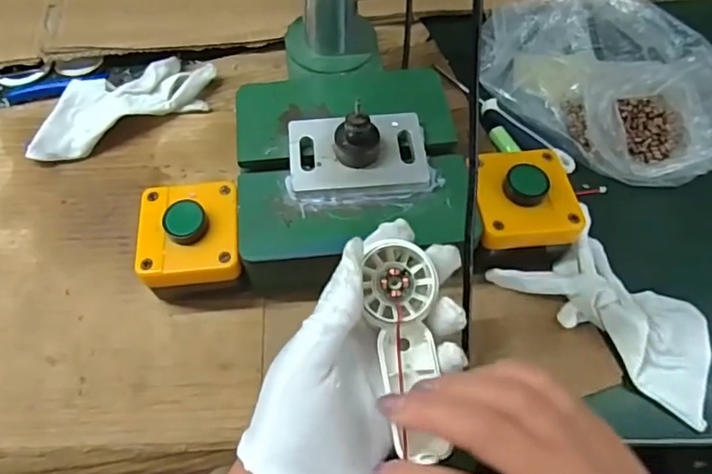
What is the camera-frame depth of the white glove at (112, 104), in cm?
49.0
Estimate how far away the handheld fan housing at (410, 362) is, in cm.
29.8
